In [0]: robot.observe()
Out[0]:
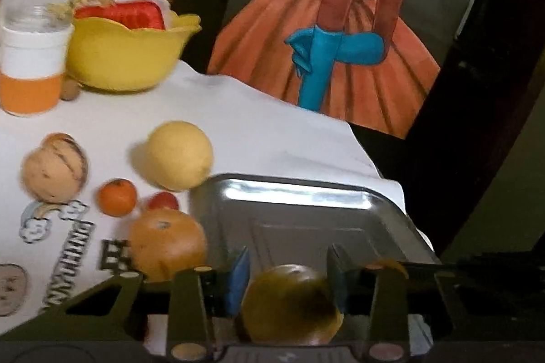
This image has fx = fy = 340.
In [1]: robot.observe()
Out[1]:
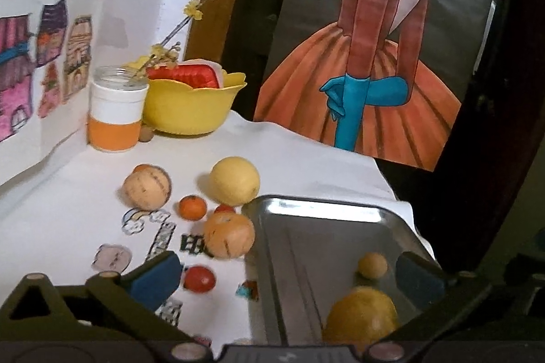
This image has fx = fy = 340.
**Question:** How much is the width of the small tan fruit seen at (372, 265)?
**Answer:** The small tan fruit seen at (372, 265) has a width of 3.0 cm.

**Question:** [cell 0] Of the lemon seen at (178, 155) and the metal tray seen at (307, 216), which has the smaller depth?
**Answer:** Between the lemon seen at (178, 155) and the metal tray seen at (307, 216), the one that comes first in depth is the lemon.

